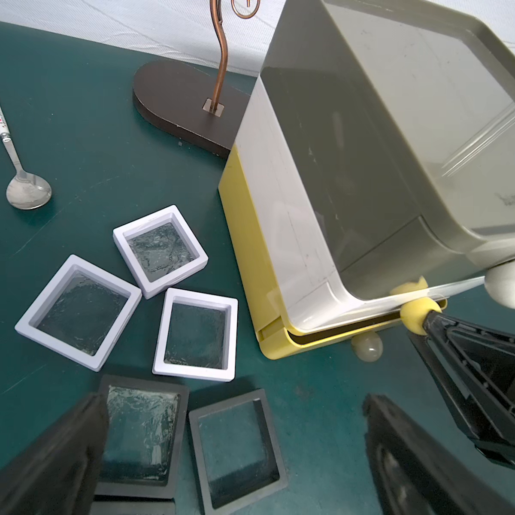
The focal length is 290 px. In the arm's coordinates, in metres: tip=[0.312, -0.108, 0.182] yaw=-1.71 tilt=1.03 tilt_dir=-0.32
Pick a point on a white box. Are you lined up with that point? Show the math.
White box: at (75, 265)
Going straight down, the gripper lands at: (178, 423)
Error right in the image: about -0.101 m
Error up in the image: about 0.112 m
Image right, in the arm's axes = (cos(yaw), sin(yaw)) = (cos(-1.71), sin(-1.71)) = (-0.139, -0.990)
Image up, in the arm's axes = (-sin(yaw), cos(yaw)) = (0.990, -0.139)
Move = error right * image right + error up * image up = -0.101 * (-0.139, -0.990) + 0.112 * (0.990, -0.139) = (0.125, 0.084) m
Goal = tip + move = (0.312, -0.108) + (0.125, 0.084) = (0.437, -0.024) m
Distance to move = sqrt(0.125^2 + 0.084^2) = 0.151 m
Lined up (within 0.02 m)? 0.151 >= 0.02, so no
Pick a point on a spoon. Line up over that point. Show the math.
Spoon: at (27, 192)
Going straight down, the gripper lands at: (178, 423)
Error right in the image: about -0.158 m
Error up in the image: about 0.175 m
Image right, in the arm's axes = (cos(yaw), sin(yaw)) = (cos(-1.71), sin(-1.71)) = (-0.139, -0.990)
Image up, in the arm's axes = (-sin(yaw), cos(yaw)) = (0.990, -0.139)
Move = error right * image right + error up * image up = -0.158 * (-0.139, -0.990) + 0.175 * (0.990, -0.139) = (0.195, 0.132) m
Goal = tip + move = (0.312, -0.108) + (0.195, 0.132) = (0.507, 0.024) m
Distance to move = sqrt(0.195^2 + 0.132^2) = 0.235 m
Already lined up (within 0.02 m)? 0.235 >= 0.02, so no
